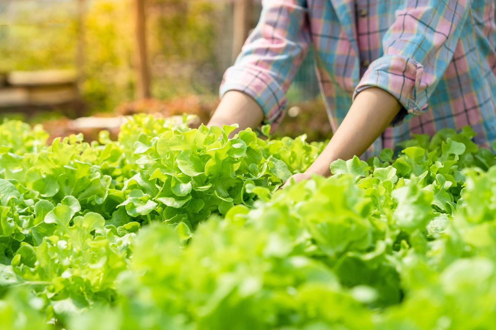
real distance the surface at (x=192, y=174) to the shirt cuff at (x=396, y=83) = 0.45 metres.
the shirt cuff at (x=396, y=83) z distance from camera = 1.44 metres.
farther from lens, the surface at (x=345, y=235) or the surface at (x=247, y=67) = The surface at (x=247, y=67).
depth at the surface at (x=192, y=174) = 1.23 metres.
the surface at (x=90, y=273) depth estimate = 1.11 metres.
